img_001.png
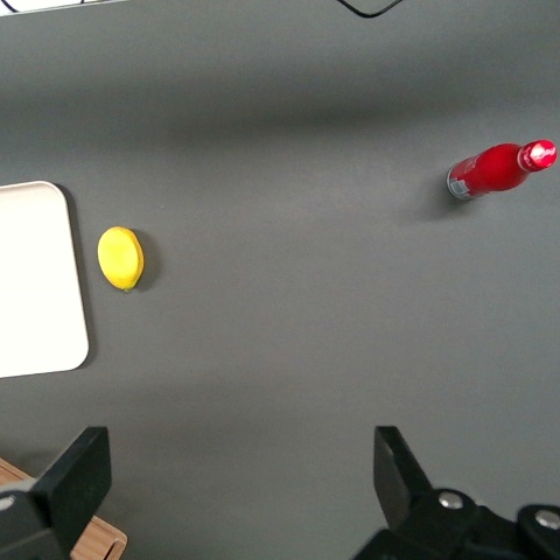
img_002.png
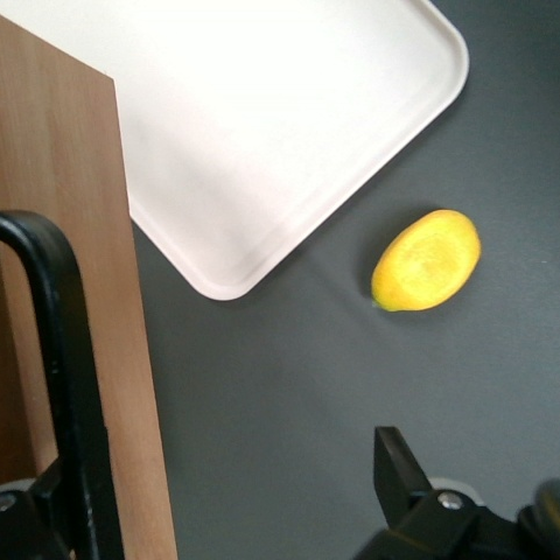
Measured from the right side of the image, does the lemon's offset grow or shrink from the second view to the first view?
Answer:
grow
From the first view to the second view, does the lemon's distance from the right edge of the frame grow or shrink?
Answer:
shrink
